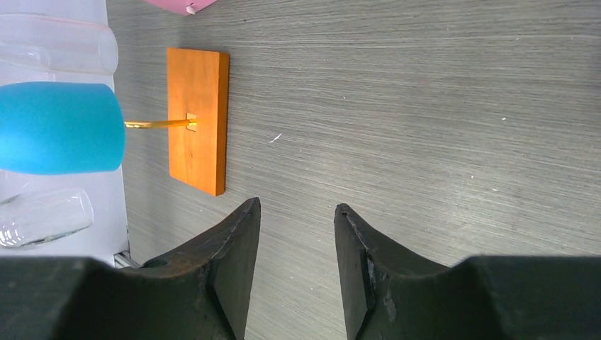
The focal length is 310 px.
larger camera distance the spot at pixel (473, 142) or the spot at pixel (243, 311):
the spot at pixel (473, 142)
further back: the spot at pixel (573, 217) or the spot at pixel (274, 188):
the spot at pixel (274, 188)
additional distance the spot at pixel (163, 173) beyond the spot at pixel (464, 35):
315 mm
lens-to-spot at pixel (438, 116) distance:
292 mm
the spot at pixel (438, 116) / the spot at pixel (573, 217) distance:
137 mm
